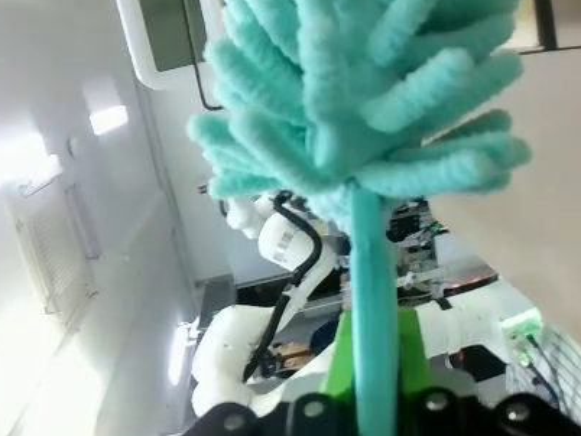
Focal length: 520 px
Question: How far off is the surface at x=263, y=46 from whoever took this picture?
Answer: 0.11 metres

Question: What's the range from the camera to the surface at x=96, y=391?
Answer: 2.97 metres

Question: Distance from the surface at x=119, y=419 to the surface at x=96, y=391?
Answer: 0.34 metres

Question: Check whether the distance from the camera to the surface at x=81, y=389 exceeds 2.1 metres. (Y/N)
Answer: Y

